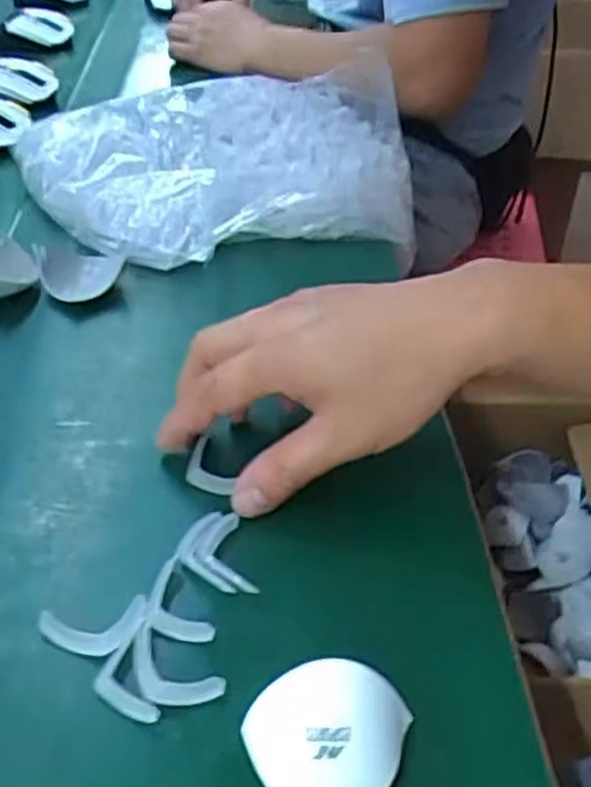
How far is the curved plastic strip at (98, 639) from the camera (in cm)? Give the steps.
Endpoints: (37, 629), (146, 611)
Actual size: about 4.8 cm
Apparent size = sqrt((146 - 37)^2 + (629 - 611)^2) = 110 px
Focal length: about 800 px
Distance from the camera = focal length * actual size / apparent size = 800 * 4.8 / 110 = 34.9 cm
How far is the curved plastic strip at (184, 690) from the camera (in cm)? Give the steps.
Endpoints: (138, 632), (223, 695)
Actual size: about 4.5 cm
Apparent size = sqrt((223 - 138)^2 + (695 - 632)^2) = 106 px
Distance from the camera = focal length * actual size / apparent size = 800 * 4.5 / 106 = 34.0 cm
